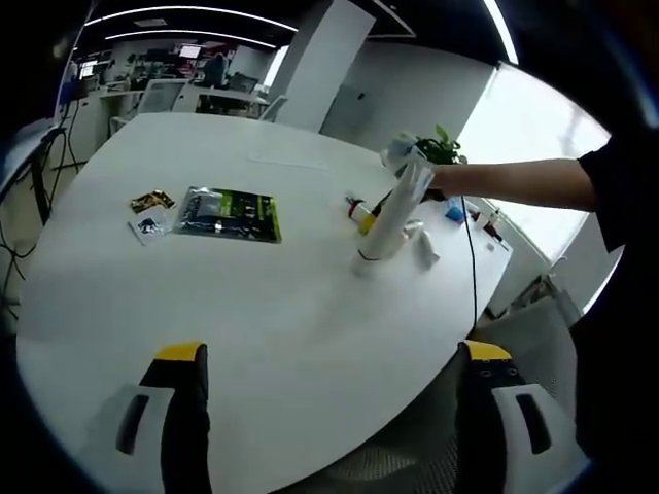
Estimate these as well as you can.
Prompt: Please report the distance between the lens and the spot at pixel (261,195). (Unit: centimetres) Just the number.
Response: 38.6

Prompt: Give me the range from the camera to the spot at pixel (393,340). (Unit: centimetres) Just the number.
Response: 25.3

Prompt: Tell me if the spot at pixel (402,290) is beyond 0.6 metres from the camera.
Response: no

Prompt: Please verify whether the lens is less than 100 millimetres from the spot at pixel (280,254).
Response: no

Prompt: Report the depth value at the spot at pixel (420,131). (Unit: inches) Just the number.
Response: 97.6

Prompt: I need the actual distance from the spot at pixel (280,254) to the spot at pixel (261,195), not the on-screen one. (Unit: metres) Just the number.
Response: 0.157

